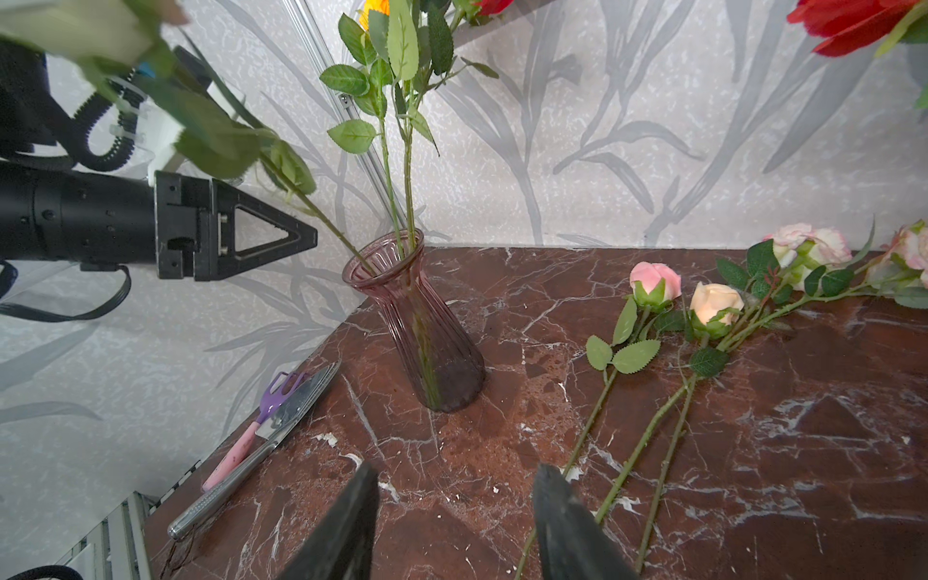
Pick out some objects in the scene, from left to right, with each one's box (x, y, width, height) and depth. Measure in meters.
- silver metal utensil: [168, 362, 172, 178], 0.527 m
- pink glass vase: [343, 230, 142, 182], 0.403 m
- pink rose: [629, 261, 53, 45], 0.424 m
- peach rose: [690, 282, 54, 44], 0.365 m
- pale pink flower: [764, 223, 50, 26], 0.376 m
- pale pink flower: [809, 228, 43, 37], 0.351 m

